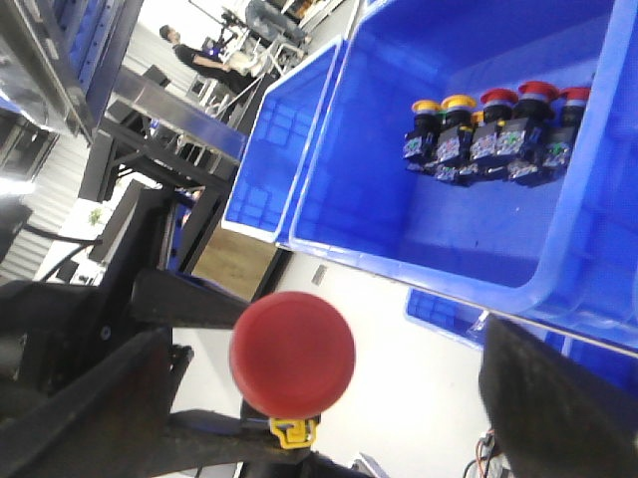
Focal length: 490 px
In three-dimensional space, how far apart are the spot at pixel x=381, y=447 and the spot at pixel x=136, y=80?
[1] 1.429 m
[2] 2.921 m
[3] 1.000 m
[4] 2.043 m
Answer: [1] 1.429 m
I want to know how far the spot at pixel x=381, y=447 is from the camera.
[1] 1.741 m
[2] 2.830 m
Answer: [1] 1.741 m
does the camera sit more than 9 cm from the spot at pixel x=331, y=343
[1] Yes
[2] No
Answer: [1] Yes
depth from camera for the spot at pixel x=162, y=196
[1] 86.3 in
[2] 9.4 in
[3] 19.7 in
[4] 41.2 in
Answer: [2] 9.4 in
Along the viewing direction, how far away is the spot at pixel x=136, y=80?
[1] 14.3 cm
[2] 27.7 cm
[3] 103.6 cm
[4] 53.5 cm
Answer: [3] 103.6 cm
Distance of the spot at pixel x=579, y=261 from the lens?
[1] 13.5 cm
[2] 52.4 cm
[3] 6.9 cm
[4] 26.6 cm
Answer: [4] 26.6 cm
